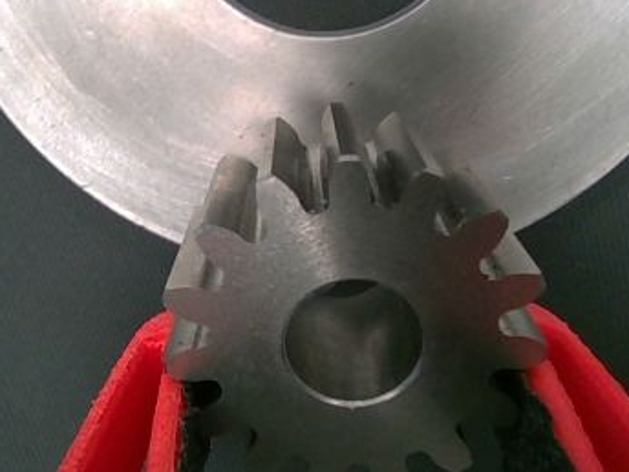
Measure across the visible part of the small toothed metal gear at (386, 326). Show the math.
Actual size ≈ 3.7 cm
Edges: (205, 204), (490, 397)
Size in pixels = √((490 − 205)² + (397 − 204)²) = 344 px
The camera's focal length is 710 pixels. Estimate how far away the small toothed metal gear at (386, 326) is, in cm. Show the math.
Distance = focal length × actual size / size in pixels = 710 × 3.7 / 344 = 7.6 cm
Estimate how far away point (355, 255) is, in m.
0.073
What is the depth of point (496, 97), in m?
0.123
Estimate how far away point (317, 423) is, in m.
0.078
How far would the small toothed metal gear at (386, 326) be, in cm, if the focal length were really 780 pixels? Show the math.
Distance = focal length × actual size / size in pixels = 780 × 3.7 / 344 = 8.4 cm
